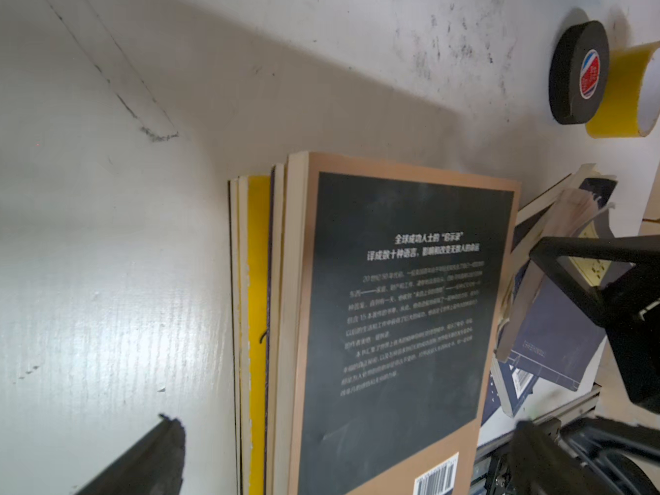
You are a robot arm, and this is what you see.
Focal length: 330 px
Which way to the book @ (390, 254) from the tool tip, left or right?
Right
Which way to the black tape roll @ (580, 57) from the tool tip, left or right?
Right
Which way to the yellow tape roll @ (639, 69) from the tool tip, left or right?
Right
